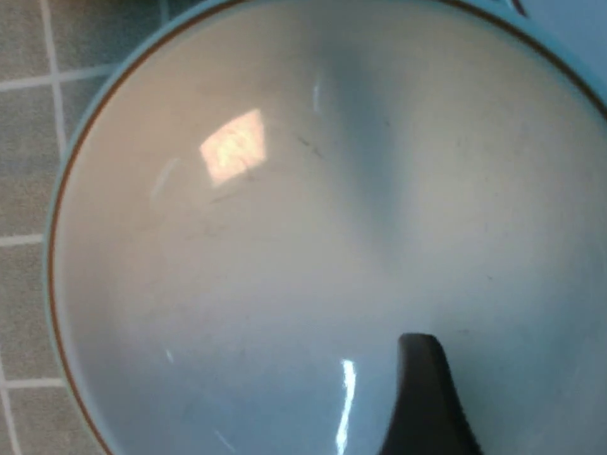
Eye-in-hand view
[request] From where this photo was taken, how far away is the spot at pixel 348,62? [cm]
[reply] 13.7 cm
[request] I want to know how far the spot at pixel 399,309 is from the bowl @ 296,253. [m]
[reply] 0.031 m
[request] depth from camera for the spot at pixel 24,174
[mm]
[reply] 167 mm
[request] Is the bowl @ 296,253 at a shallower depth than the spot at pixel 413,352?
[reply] no
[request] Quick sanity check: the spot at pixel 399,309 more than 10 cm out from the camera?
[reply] yes
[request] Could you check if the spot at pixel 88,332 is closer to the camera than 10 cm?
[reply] no
